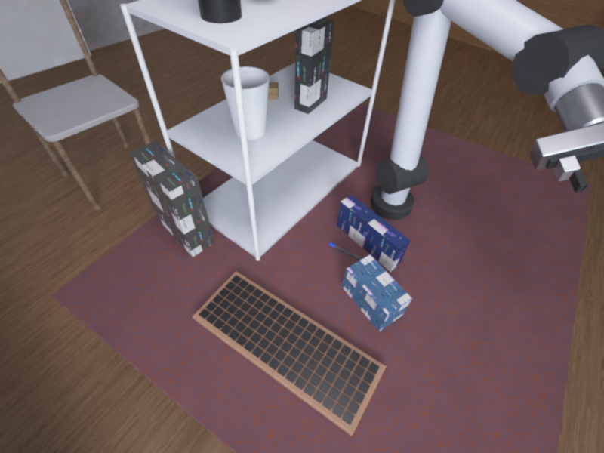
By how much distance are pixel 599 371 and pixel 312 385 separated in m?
1.402

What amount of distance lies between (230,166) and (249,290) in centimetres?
25.6

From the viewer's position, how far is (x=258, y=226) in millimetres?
822

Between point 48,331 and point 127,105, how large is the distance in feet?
3.458

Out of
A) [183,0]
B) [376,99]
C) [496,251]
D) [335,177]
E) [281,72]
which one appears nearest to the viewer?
[183,0]

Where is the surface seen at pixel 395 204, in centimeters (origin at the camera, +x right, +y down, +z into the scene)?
(23.4, -5.6, 84.7)

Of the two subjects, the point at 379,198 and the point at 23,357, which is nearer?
the point at 379,198

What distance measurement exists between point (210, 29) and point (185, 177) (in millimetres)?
269

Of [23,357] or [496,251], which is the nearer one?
[496,251]

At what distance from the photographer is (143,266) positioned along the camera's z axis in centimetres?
74.8

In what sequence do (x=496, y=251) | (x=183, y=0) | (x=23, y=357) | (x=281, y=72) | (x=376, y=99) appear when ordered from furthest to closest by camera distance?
(x=376, y=99) → (x=23, y=357) → (x=281, y=72) → (x=496, y=251) → (x=183, y=0)

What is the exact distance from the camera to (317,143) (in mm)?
1046

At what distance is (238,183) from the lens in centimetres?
91.8

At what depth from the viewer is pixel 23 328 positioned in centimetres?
136.6

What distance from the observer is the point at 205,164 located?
2062mm

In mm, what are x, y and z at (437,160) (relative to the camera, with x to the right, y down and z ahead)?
(412, -201, 1027)

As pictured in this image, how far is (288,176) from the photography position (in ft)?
3.099

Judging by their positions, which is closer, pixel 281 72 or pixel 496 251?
pixel 496 251

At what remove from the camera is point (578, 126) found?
44.1 cm

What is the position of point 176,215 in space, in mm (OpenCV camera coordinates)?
(-248, -22, 667)

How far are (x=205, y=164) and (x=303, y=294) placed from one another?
155.5cm

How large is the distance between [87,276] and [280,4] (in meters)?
0.658

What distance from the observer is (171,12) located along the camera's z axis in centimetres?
49.9
